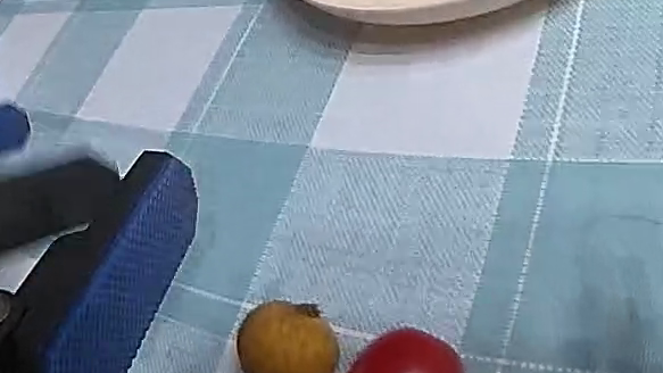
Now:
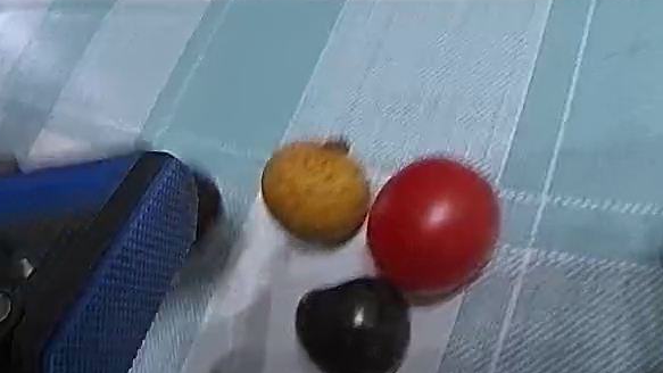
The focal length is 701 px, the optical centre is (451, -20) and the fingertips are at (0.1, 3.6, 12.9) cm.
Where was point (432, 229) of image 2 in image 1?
out of view
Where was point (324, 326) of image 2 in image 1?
out of view
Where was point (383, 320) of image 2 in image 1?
out of view
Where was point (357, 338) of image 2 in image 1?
out of view
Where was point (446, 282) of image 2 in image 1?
out of view
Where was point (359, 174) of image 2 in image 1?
[330, 339]
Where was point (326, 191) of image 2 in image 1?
[301, 357]
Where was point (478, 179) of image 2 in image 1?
[444, 349]
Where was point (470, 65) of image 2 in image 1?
[429, 230]
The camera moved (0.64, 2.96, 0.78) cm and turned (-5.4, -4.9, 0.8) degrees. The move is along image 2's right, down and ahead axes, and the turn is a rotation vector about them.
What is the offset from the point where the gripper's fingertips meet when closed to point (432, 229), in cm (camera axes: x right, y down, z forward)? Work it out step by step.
In image 1: out of view, so can't triangulate
Estimated depth ≈ 13.7 cm
Right of the camera ≈ -0.4 cm
Down from the camera ≈ 5.1 cm
Offset = (right, down, depth) - fingertips = (-0.4, 5.1, 13.7) - (0.1, 3.6, 12.9) = (-0.5, 1.5, 0.8) cm
Is that point where the fingertips would close? maybe
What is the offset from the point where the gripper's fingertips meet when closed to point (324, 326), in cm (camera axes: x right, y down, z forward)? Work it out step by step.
In image 1: out of view, so can't triangulate
Estimated depth ≈ 13.2 cm
Right of the camera ≈ -2.7 cm
Down from the camera ≈ 7.2 cm
Offset = (right, down, depth) - fingertips = (-2.7, 7.2, 13.2) - (0.1, 3.6, 12.9) = (-2.8, 3.6, 0.3) cm
Is that point where the fingertips would close? no
